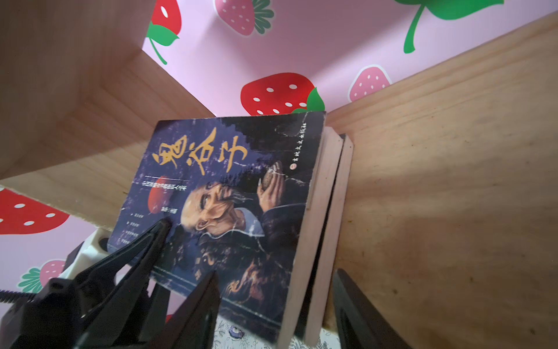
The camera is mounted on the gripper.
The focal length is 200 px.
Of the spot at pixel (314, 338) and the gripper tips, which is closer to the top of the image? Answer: The gripper tips.
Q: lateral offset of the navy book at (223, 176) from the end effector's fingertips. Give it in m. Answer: 0.041 metres to the left.
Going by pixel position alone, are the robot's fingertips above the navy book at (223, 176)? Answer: No.
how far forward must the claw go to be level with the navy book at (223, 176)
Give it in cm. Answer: 8.1 centimetres.
